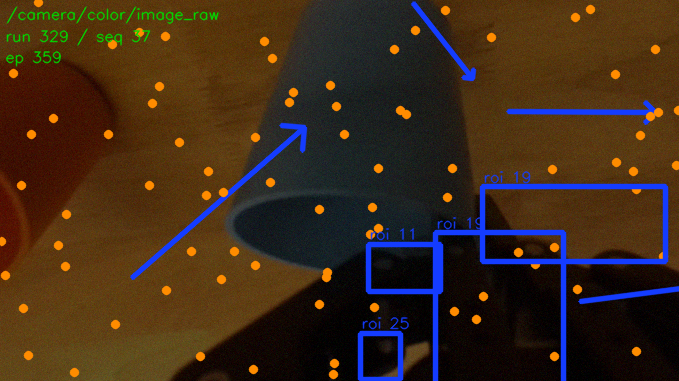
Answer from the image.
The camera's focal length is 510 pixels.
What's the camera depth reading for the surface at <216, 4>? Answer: That's 22.2 centimetres.
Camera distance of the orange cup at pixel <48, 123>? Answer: About 21.0 centimetres.
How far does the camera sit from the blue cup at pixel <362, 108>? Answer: Somewhere near 13.6 centimetres.
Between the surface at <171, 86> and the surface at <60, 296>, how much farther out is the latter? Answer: About 8.6 centimetres.
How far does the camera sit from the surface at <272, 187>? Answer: About 12.8 centimetres.
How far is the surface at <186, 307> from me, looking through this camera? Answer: It's roughly 32.3 centimetres from the lens.
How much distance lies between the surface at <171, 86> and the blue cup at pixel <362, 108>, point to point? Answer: approx 14.2 centimetres
